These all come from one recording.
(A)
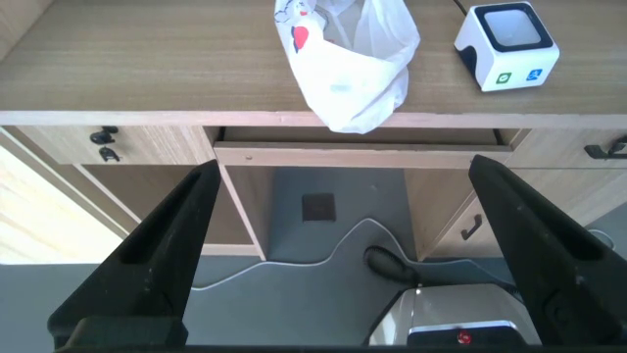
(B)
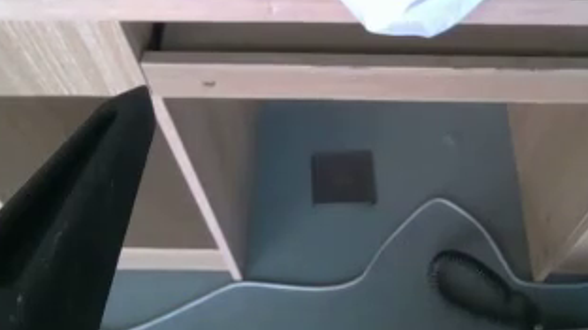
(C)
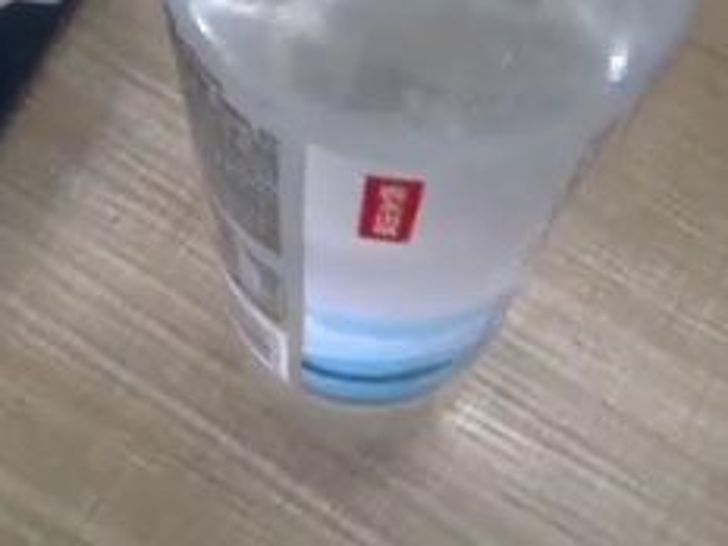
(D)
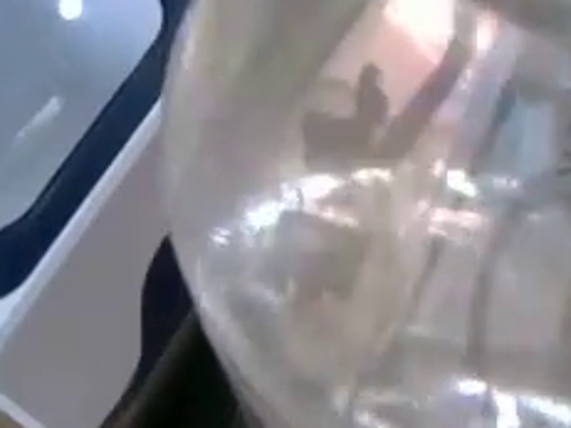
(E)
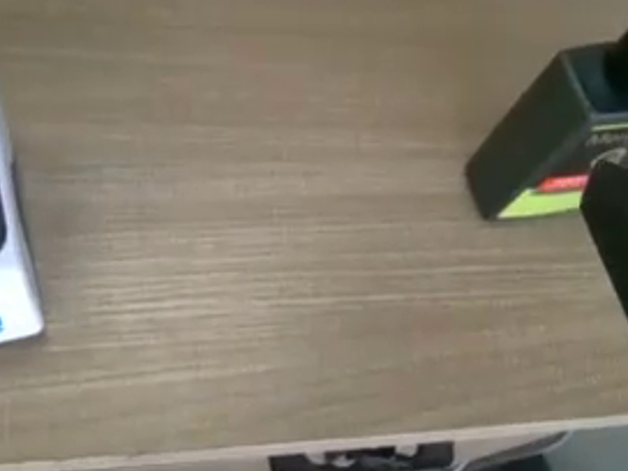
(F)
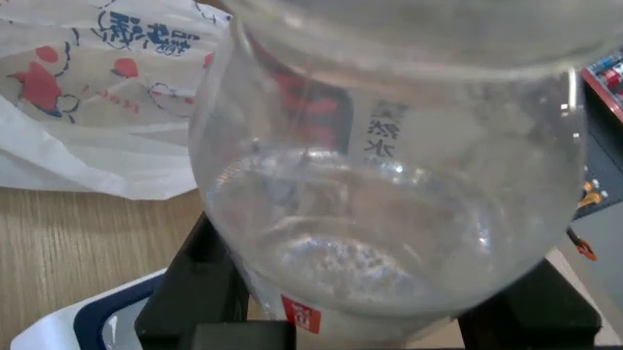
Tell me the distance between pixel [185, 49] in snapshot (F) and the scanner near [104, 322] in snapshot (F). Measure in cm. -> About 30.1 cm, straight-line.
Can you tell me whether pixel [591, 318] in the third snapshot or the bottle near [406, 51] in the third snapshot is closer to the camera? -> The bottle near [406, 51] in the third snapshot is nearer.
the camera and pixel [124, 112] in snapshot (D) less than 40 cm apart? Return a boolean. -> true
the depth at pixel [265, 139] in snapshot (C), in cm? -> 10.1 cm, roughly.
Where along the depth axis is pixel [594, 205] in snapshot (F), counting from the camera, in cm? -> It's about 171.7 cm away.
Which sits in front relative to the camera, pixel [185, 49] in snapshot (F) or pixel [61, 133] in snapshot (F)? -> Looks like pixel [61, 133] in snapshot (F).
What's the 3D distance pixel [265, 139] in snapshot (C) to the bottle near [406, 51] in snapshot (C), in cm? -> roughly 1.9 cm
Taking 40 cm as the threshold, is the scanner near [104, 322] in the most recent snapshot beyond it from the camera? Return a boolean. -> false
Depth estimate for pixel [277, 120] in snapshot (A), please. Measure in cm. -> 45.0 cm, roughly.
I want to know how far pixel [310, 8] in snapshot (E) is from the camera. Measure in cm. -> The camera is 44.0 cm from pixel [310, 8] in snapshot (E).
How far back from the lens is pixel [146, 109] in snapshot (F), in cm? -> Looks like 38.7 cm.
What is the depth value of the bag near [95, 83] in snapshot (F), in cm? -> The bag near [95, 83] in snapshot (F) sits about 35.0 cm away.
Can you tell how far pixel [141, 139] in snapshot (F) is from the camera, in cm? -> Estimated at 36.0 cm.
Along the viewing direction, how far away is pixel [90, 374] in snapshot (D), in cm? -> Around 19.6 cm.
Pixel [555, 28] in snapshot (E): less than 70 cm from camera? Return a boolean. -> true
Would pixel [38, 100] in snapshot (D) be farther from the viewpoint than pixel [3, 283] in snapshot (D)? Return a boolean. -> true
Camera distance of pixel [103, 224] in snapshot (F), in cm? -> I'd say 29.2 cm.
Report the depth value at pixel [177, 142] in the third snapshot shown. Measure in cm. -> About 26.4 cm.
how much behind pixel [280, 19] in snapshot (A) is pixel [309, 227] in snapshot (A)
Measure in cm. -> 72.2 cm.
